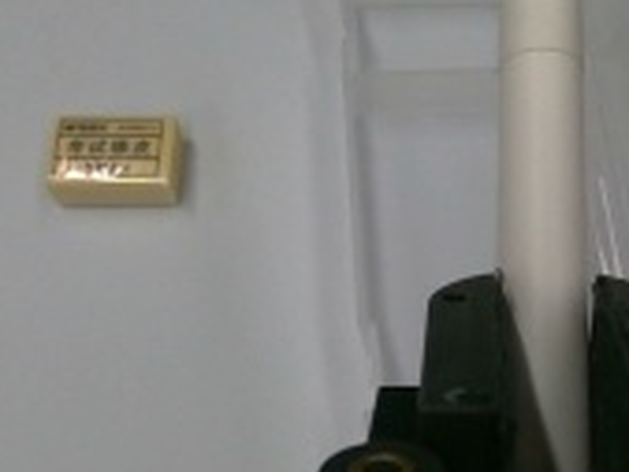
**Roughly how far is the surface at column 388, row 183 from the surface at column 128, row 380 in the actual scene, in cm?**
8.9 centimeters.

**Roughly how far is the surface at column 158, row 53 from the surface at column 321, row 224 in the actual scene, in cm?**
7.7 centimeters.

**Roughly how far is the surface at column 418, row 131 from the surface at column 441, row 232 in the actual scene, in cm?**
3.4 centimeters.

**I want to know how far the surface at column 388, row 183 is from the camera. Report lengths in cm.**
23.7 centimeters.

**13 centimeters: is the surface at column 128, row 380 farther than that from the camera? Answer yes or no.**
Yes.

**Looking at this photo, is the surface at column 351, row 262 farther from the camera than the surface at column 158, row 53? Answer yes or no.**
No.

